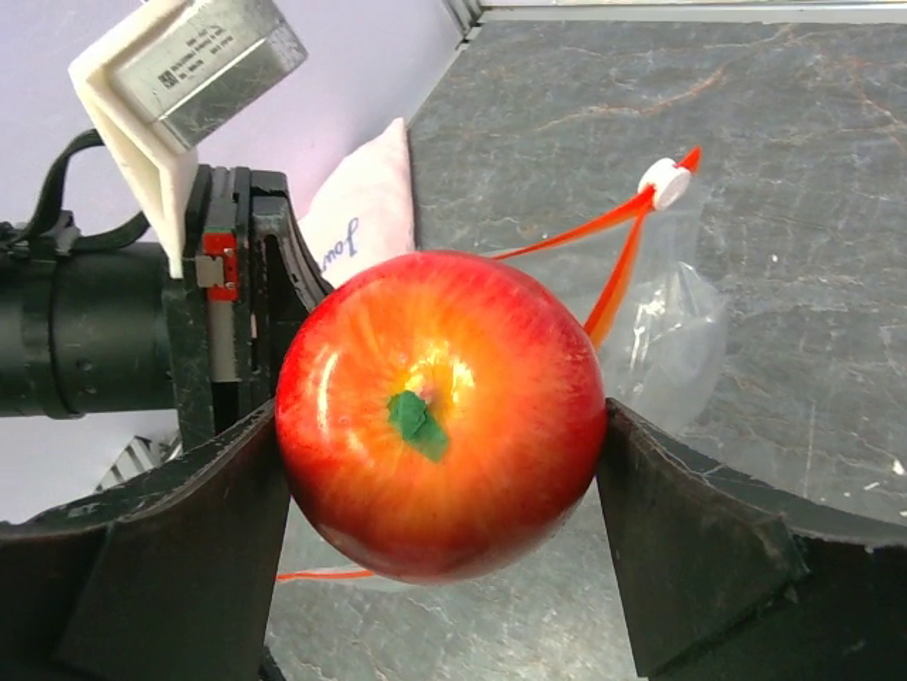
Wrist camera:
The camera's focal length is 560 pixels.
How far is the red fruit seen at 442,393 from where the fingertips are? Around 4.7 centimetres to the red fruit seen at 442,393.
